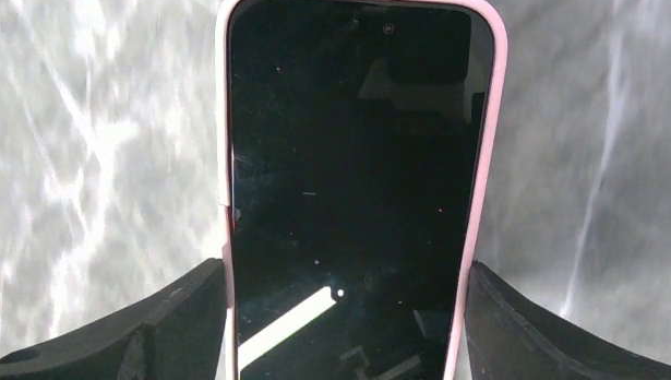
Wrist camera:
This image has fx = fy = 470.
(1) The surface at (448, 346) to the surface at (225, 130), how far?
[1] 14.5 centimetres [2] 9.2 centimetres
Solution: 2
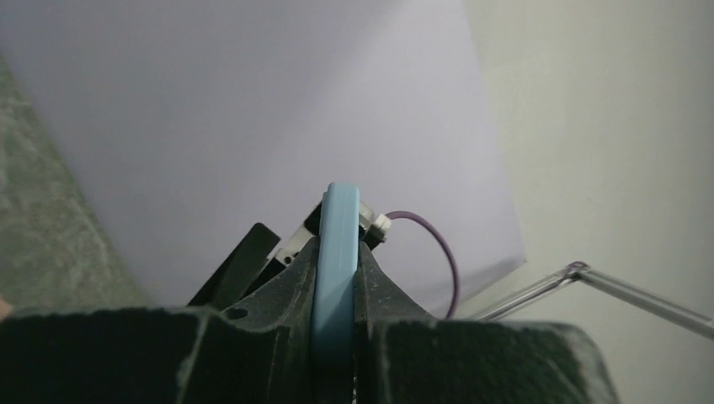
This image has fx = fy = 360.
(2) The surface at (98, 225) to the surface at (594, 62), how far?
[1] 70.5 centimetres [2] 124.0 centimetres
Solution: 2
